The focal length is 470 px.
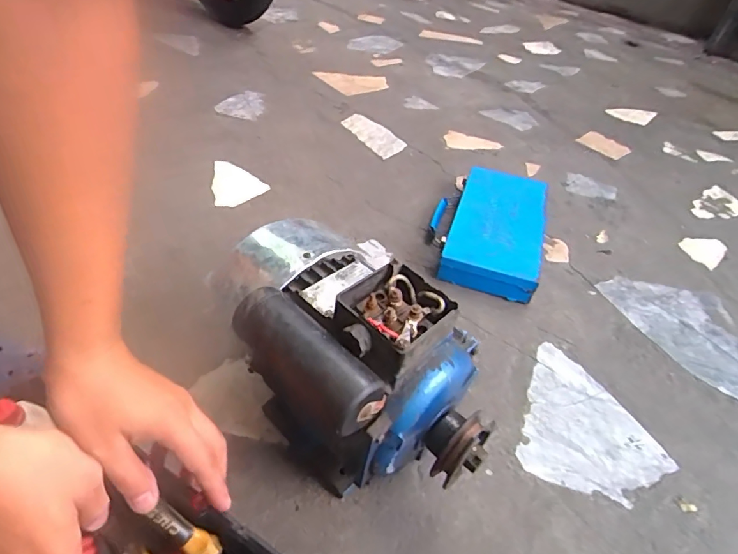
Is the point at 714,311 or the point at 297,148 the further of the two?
the point at 297,148

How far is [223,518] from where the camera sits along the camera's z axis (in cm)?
37.9

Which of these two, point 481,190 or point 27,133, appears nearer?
point 27,133

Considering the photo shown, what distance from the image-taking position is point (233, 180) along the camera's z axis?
0.894 m

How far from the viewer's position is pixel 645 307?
2.403ft

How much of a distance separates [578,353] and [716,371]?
0.205 meters

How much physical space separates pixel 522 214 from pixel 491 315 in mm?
229

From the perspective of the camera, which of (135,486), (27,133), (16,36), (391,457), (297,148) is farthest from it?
(297,148)

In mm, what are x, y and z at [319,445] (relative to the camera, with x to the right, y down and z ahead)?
(-50, 170, 472)

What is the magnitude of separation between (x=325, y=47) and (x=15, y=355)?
4.396 ft

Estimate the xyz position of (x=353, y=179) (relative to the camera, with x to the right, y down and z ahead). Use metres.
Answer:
(-0.031, -0.201, 0.959)

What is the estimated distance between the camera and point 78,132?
0.274 metres

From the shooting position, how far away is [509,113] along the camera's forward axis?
1.281m

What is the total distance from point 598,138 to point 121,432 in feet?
4.055

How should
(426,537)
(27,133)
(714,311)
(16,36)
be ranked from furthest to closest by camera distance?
1. (714,311)
2. (426,537)
3. (27,133)
4. (16,36)

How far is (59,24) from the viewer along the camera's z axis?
242mm

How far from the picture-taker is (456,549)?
0.459m

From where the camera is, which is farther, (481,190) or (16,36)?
(481,190)

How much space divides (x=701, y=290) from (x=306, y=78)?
43.81 inches

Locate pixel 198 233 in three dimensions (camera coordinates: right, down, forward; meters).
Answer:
(-0.287, -0.072, 0.784)

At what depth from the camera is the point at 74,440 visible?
319mm

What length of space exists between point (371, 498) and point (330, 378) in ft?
0.683

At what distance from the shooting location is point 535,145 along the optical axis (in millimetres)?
1146
